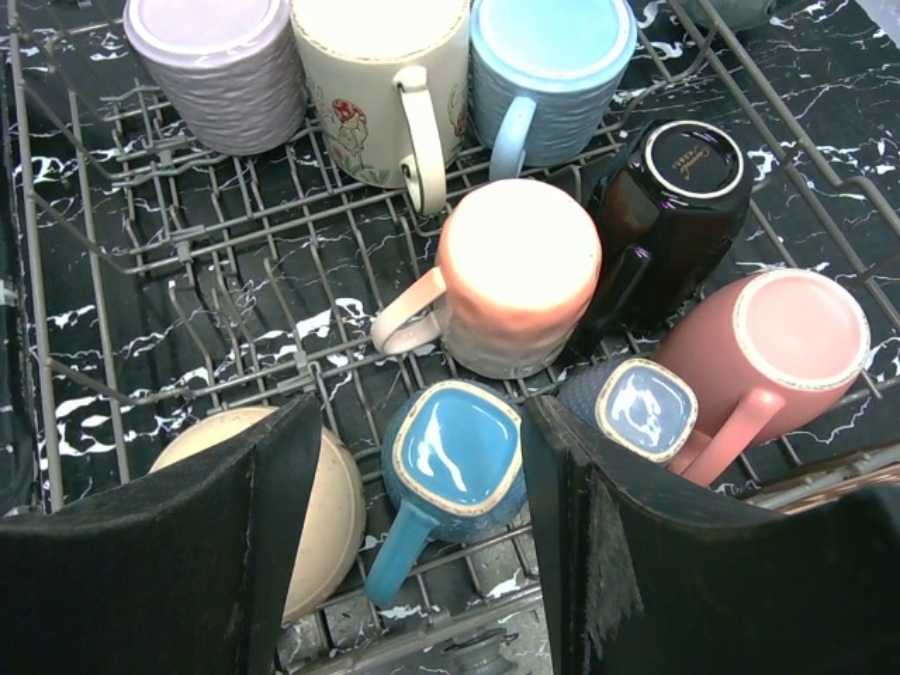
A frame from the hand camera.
Sliding the mauve mug at (222, 59) toward the pink mug at (769, 350)? Push it left or right, as the camera sees it?
right
Which way, right or left in the camera's view, would the light blue mug at (551, 59) move if kicked on the side turned away from the pink mug at (769, 350)?
right
Using clock directions with 12 straight ahead, is the mauve mug at (222, 59) nearer 3 o'clock or 9 o'clock for someone in front of the camera facing it?
3 o'clock
